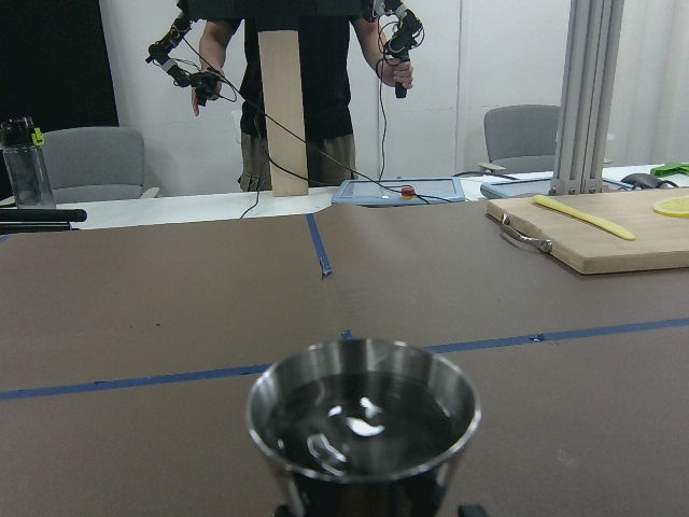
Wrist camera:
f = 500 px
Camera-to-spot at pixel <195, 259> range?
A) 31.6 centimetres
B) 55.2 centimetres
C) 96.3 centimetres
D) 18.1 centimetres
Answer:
B
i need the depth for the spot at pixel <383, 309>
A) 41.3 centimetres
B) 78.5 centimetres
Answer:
A
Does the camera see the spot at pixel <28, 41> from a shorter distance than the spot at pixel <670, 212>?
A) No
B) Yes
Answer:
A
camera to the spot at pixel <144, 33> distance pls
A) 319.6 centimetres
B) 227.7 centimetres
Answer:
B
